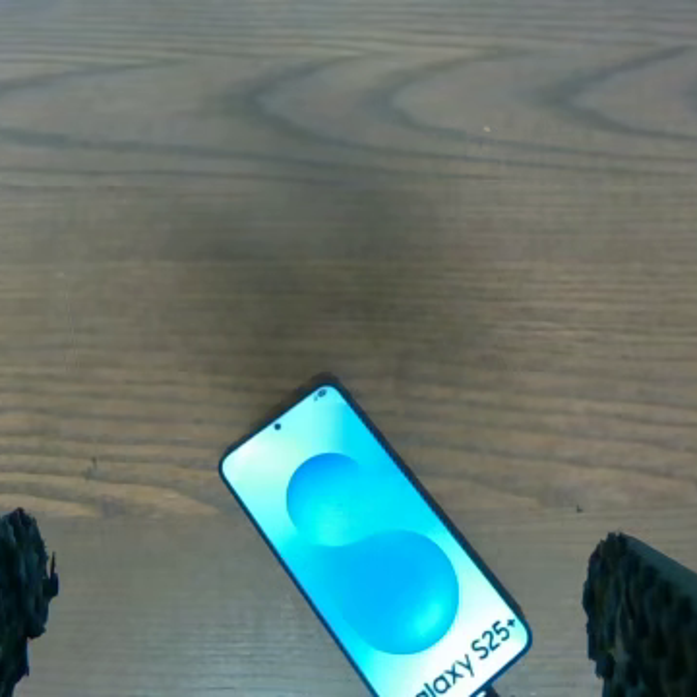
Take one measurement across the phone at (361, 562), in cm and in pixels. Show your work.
Actual size ≈ 7.5 cm
Edges: (311, 603), (435, 504)
Size in the image = √((435 − 311)² + (603 − 504)²) = 159 px
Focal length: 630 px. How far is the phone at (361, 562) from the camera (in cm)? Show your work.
Depth = focal length × actual size ÷ size in the image = 630 × 7.5 ÷ 159 = 29.7 cm
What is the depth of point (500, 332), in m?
0.342
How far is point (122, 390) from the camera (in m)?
0.337
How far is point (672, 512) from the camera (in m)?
0.308
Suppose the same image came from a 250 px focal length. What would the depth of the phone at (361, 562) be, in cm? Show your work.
Depth = focal length × actual size ÷ size in the image = 250 × 7.5 ÷ 159 = 11.8 cm
